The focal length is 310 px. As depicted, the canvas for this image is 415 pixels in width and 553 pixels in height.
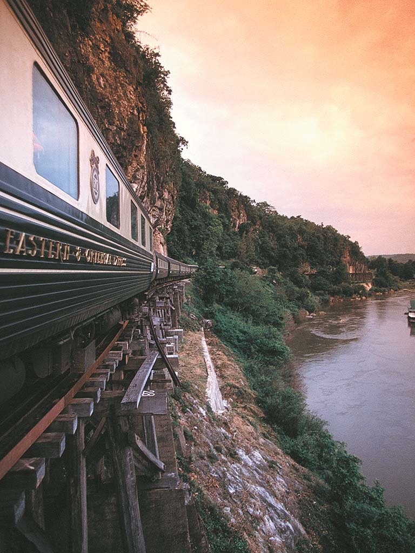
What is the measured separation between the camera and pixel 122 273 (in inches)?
137

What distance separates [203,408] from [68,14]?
1167cm

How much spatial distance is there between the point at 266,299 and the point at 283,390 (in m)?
13.3

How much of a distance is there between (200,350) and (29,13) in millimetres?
12487

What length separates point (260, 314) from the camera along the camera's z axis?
23.8 meters

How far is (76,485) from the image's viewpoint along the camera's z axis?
2.67m

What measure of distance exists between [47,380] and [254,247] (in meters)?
47.9

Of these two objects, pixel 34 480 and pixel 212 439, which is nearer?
pixel 34 480

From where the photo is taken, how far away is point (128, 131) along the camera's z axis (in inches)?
455

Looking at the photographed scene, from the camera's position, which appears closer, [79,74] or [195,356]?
[79,74]

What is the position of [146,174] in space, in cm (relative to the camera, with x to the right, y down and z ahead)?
(-286, -479, 1473)

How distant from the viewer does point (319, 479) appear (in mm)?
8422

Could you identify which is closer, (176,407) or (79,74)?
(176,407)

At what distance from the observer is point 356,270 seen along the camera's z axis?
210 ft

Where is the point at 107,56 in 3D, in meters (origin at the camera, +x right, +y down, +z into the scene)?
(-3.31, -7.24, 10.34)

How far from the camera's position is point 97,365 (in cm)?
335

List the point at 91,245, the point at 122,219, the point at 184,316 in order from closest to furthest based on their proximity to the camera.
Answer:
the point at 91,245
the point at 122,219
the point at 184,316

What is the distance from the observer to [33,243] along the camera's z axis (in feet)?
4.87

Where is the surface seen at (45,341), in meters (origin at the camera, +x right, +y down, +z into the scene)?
(-1.16, 0.47, 2.25)

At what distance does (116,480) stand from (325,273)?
177ft

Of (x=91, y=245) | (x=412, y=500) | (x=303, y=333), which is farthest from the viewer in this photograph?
(x=303, y=333)

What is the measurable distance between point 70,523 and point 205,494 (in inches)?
120

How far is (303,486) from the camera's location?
788 cm
